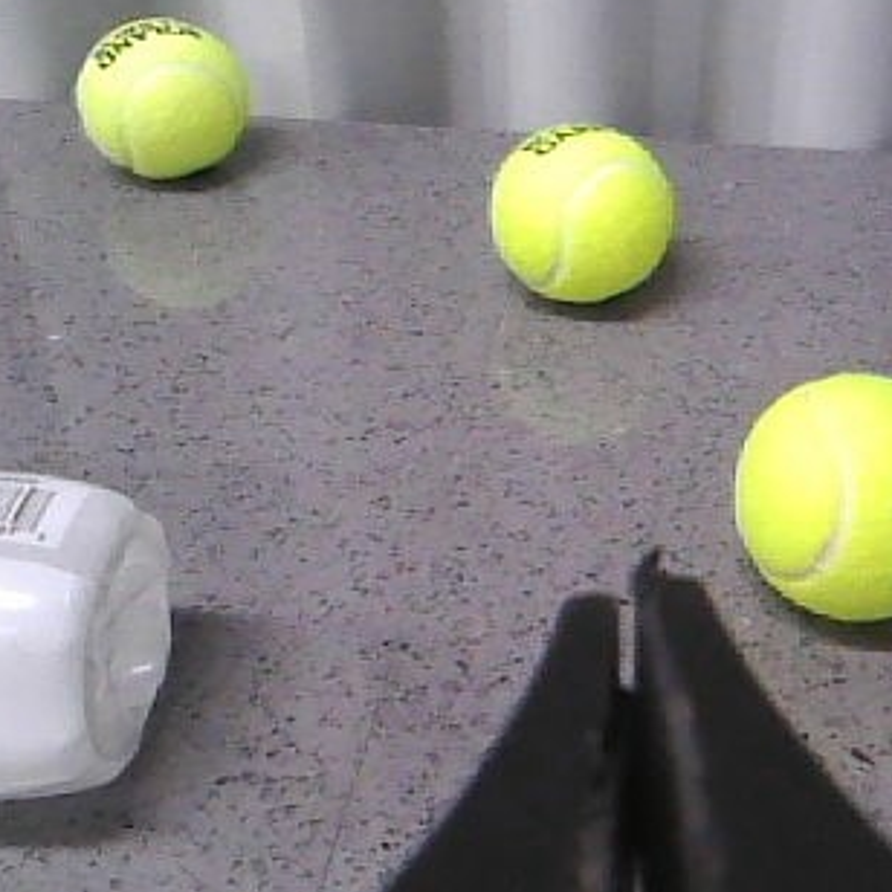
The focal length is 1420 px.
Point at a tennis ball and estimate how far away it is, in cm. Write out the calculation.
Location: (861, 487)
Edges: (861, 375), (861, 621)
Size in pixels = 621 − 375 = 246 px
Actual size ≈ 6.5 cm
Distance from the camera = focal length × actual size ÷ size in pixels = 1420 × 6.5 ÷ 246 = 37.5 cm
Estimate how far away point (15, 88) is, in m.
0.694
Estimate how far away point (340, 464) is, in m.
0.450
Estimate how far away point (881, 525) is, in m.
0.364
